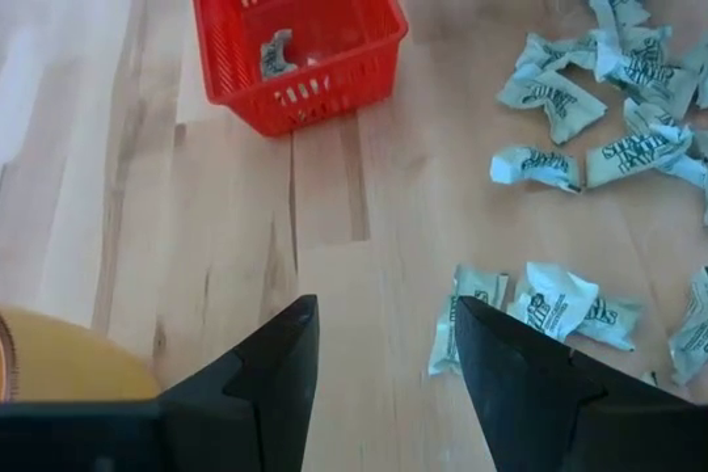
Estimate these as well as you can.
Operator: Before grasping the red basket at column 350, row 32, what lateral and vertical alignment move is needed?
Robot: 1 cm to the left, 9 cm up
Operator: How far is the small translucent orange cup at column 9, row 354 laterally from where the fingertips are?
Robot: 12 cm to the left
Operator: Forward gap along the approach axis between gripper tips and the red basket at column 350, row 32?
Robot: around 23 cm
